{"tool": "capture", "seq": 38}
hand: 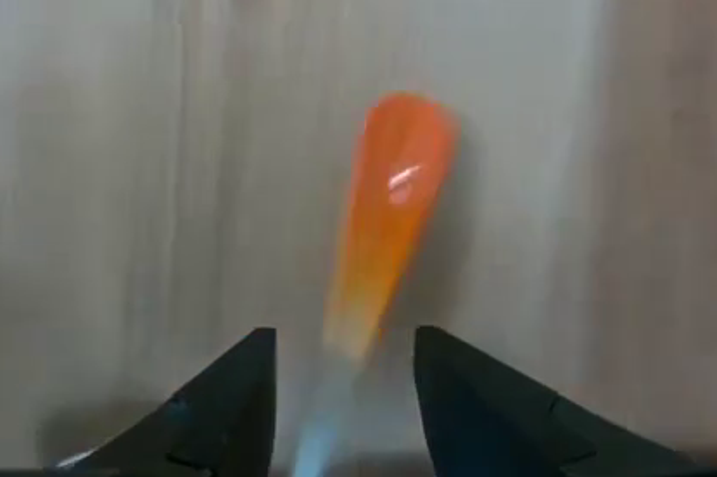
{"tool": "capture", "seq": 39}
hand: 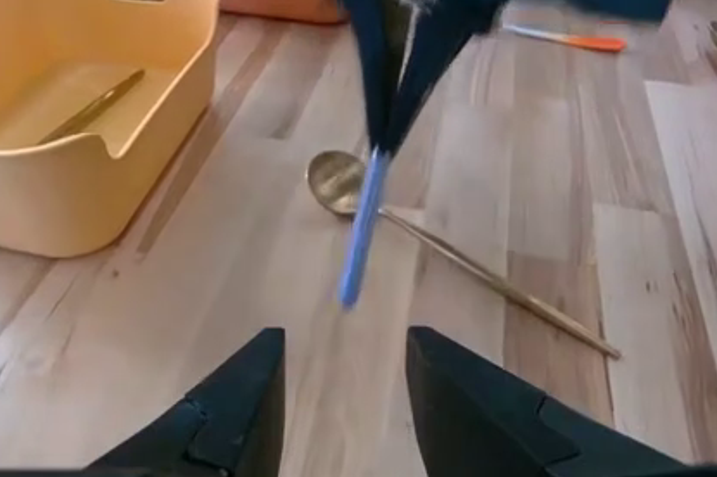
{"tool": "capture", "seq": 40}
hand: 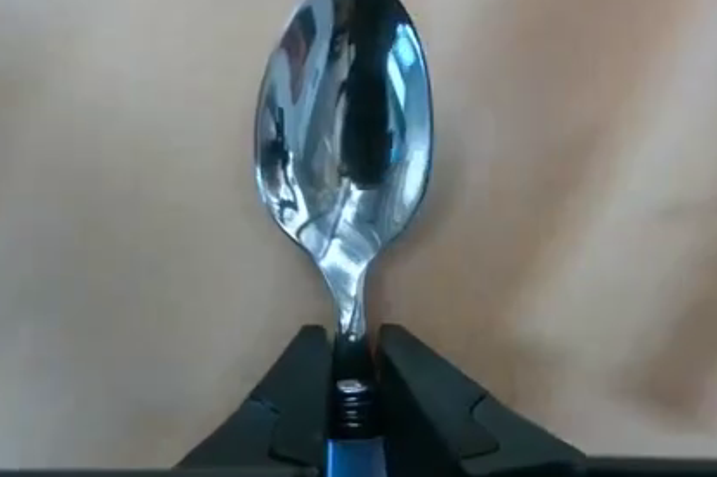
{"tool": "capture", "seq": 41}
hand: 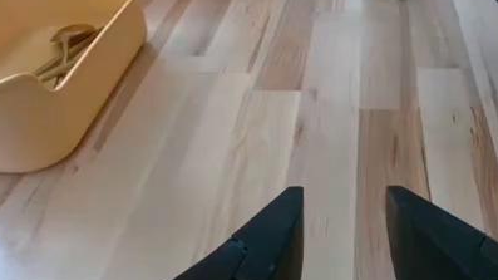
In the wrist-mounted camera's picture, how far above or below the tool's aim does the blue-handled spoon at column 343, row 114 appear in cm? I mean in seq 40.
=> 4.5 up
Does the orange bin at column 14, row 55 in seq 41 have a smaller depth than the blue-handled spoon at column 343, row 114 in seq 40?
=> No
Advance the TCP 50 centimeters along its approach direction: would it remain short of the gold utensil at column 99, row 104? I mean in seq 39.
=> No
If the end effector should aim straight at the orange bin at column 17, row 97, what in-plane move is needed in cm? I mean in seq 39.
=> 20.0 to the left; 2.9 up
